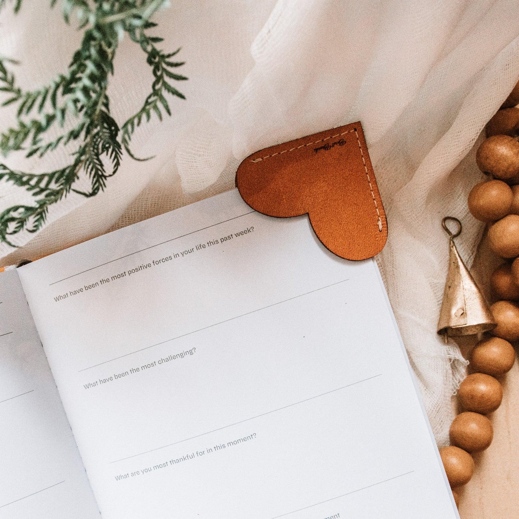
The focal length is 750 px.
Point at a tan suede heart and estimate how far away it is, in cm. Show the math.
Pixel: (321, 189)
Edges: (253, 153), (387, 224)
Size in pixels = √((387 - 253)² + (224 - 153)²) = 152 px
Real size ≈ 5.9 cm
Distance = focal length × real size / size in pixels = 750 × 5.9 / 152 = 29.1 cm
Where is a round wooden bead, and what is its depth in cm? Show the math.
Pixel: (457, 465)
Edges: (449, 446), (465, 483)
Size in pixels = √((465 - 449)² + (483 - 446)²) = 40 px
Real size ≈ 1.6 cm
Distance = focal length × real size / size in pixels = 750 × 1.6 / 40 = 30.0 cm
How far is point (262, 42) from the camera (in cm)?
25.5
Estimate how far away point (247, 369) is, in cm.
29.9
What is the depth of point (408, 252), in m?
0.309
